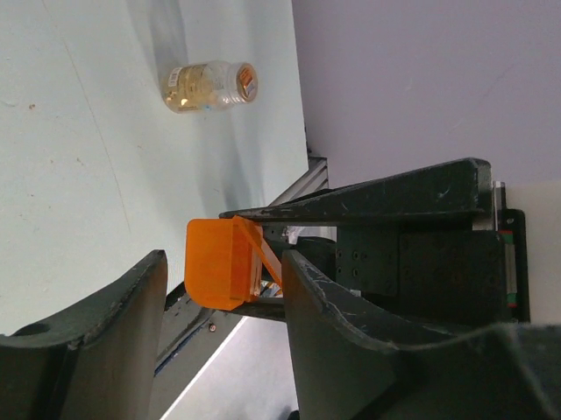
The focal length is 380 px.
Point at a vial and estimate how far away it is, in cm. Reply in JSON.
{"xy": [214, 85], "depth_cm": 36.6}
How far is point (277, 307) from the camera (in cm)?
18.2
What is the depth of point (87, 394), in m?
0.065
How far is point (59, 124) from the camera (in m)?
0.312
